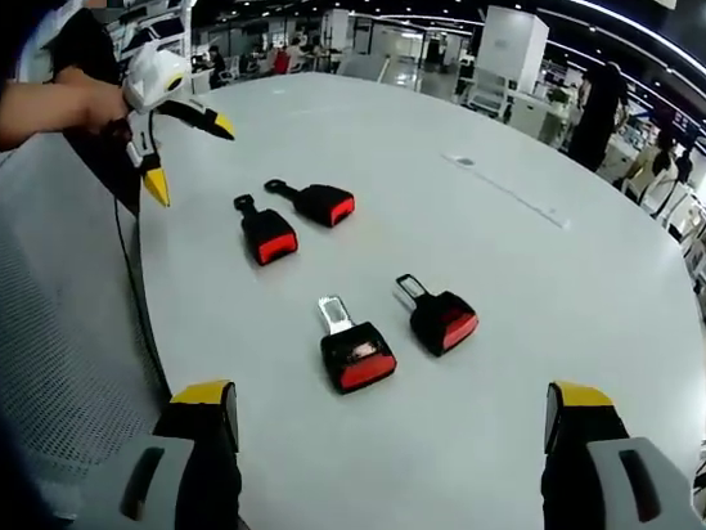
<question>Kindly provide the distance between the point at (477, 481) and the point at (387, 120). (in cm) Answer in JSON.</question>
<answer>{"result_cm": 81.6}</answer>
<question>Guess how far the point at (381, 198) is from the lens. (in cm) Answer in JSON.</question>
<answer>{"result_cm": 41.5}</answer>
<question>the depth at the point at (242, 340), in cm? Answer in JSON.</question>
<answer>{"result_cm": 23.1}</answer>
